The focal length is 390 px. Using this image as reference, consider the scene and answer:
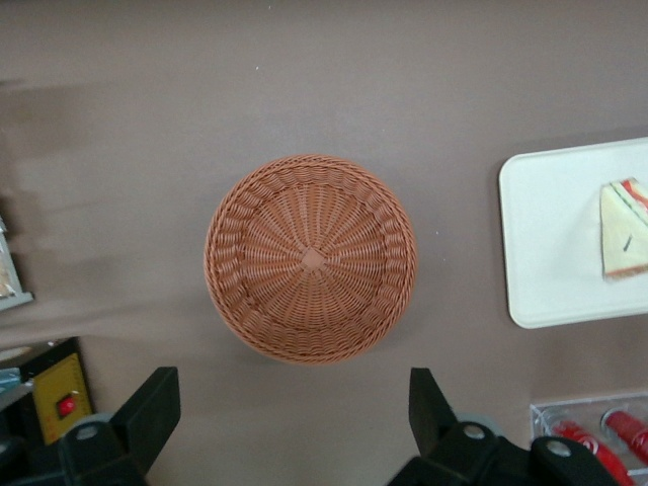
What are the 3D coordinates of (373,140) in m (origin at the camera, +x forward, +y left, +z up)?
(0.577, -0.068, 0.159)

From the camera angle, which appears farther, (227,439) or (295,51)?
(227,439)

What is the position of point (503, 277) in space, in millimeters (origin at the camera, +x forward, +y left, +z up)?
(604, -273, -46)

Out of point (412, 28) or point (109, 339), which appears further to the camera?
point (109, 339)

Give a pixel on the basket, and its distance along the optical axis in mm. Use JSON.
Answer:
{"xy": [310, 258], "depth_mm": 580}

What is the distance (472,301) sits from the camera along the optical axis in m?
0.607

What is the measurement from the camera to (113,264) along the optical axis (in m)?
0.593

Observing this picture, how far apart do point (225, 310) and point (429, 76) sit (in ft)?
1.461

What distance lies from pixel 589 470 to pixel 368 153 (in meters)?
0.526

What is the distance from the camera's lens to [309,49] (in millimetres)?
562

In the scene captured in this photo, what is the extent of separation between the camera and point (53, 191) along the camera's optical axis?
57.9 cm

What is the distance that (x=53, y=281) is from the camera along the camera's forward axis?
0.594 meters

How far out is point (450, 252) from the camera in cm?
59.8

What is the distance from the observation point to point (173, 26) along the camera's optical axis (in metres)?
0.556

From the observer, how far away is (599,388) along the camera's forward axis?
2.053ft

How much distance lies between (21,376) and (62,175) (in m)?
0.282

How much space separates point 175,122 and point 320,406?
48.7cm
